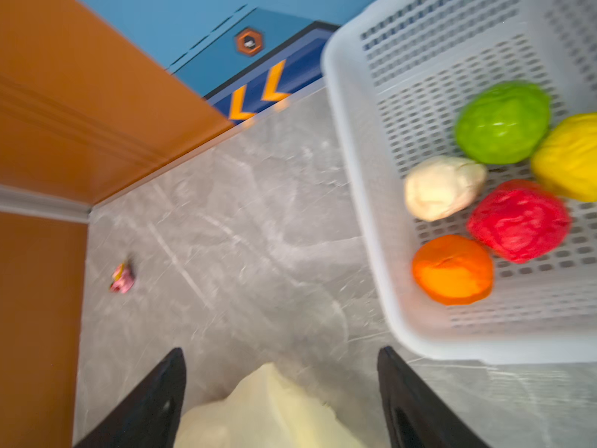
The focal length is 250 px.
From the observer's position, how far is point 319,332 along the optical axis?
369 millimetres

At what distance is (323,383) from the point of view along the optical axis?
1.171 ft

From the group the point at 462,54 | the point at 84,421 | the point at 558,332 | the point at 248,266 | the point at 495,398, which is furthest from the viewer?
the point at 84,421

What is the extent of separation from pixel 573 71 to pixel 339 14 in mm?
278

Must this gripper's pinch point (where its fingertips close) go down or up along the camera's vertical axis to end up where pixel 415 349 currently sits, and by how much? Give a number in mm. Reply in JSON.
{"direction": "down", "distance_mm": 52}

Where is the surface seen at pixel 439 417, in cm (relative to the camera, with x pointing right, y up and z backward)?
(3.4, -4.5, -6.6)

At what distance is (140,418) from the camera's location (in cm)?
6.5

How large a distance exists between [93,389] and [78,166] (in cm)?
51.3

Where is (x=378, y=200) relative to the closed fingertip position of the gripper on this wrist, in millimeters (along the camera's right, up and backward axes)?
(96, 73, -190)

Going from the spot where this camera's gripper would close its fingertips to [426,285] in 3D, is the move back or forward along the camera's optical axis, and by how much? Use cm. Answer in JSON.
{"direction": "forward", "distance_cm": 16.9}

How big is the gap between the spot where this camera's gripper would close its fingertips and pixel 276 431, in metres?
0.221

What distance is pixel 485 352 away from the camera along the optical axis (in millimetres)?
205

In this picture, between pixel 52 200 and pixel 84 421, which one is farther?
pixel 52 200

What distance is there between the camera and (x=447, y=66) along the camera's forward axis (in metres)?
0.342

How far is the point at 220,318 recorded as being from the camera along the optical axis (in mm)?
450

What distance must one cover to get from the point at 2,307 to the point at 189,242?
512 millimetres

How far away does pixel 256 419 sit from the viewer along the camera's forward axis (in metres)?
0.272

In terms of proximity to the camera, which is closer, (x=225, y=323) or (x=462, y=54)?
(x=462, y=54)

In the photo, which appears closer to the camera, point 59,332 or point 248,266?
point 248,266

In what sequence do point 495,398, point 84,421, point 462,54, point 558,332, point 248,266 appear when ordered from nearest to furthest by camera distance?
point 558,332 → point 495,398 → point 462,54 → point 248,266 → point 84,421

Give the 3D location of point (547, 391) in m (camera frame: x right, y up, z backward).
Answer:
(0.240, -0.151, -0.266)

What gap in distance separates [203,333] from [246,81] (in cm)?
44.0

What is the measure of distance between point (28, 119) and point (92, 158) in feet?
0.449

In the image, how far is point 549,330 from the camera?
0.201 metres

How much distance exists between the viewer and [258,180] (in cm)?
46.2

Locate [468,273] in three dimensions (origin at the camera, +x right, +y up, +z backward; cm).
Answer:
(15.4, -4.2, -24.1)

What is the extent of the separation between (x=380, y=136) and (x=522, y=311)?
24.4 centimetres
